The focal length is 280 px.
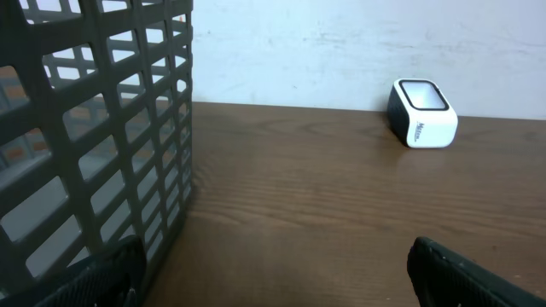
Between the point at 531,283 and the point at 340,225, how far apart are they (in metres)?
0.192

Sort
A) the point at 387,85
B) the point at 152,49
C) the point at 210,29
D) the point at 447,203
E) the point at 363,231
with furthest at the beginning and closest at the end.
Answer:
the point at 387,85, the point at 210,29, the point at 447,203, the point at 363,231, the point at 152,49

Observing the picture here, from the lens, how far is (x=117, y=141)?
0.498ft

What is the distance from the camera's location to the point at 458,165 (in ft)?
1.462

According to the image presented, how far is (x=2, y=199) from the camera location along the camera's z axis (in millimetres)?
92

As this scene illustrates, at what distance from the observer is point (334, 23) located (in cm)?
52.7

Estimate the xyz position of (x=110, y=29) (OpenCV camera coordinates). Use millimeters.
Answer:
(-78, -59, 130)

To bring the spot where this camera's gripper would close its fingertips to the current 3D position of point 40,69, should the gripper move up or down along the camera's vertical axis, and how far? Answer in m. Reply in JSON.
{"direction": "up", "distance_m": 0.064}

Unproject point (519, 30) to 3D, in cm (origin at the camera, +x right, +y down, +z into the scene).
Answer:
(46.2, -23.4, 51.8)

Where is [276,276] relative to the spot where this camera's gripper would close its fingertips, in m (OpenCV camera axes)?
(0.003, 0.086, 0.174)

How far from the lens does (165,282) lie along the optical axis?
25.7 cm

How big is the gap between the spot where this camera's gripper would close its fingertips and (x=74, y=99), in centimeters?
10.3

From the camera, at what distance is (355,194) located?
376mm

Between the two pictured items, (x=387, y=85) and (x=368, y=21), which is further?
(x=387, y=85)

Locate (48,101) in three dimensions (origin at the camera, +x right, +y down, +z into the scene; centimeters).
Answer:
(-8.6, -2.0, 10.4)

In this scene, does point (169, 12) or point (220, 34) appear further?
point (220, 34)

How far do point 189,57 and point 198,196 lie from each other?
0.605ft

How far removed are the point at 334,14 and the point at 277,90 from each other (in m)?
0.184

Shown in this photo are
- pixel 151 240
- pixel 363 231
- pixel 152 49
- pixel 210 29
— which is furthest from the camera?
pixel 210 29

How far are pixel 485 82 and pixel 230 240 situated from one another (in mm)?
607

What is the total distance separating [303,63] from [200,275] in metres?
0.448

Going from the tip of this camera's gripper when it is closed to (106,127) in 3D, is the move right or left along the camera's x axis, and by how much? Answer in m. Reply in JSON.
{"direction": "left", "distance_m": 0.085}

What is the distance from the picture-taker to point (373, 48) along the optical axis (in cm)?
54.7

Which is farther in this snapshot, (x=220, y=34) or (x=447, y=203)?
(x=220, y=34)

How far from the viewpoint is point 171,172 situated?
0.248m

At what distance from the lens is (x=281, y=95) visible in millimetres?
606

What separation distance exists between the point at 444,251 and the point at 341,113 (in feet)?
1.762
